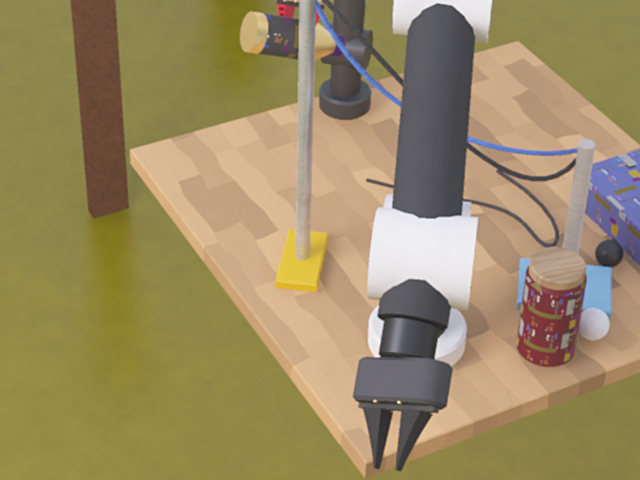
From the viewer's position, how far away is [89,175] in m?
3.553

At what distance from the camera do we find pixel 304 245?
2.239 metres

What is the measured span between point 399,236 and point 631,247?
711 millimetres

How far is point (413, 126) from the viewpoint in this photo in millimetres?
1737

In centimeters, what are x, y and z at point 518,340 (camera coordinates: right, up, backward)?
(26.1, -13.2, -212.5)

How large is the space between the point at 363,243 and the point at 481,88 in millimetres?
456

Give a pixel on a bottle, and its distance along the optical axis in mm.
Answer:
(282,37), 2135 mm

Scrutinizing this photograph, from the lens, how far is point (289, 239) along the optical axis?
2.292 meters

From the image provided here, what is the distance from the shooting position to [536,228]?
2349mm

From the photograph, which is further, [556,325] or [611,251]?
[611,251]

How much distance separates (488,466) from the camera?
3.065m

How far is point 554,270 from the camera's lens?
6.698 ft

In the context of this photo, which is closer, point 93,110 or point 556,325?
point 556,325

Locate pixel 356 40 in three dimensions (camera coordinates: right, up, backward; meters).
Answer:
(0.056, 0.306, -2.480)

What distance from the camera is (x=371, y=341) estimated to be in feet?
6.957

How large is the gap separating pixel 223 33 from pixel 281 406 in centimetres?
140.1

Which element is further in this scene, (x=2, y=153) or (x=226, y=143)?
(x=2, y=153)

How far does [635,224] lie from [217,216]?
599mm
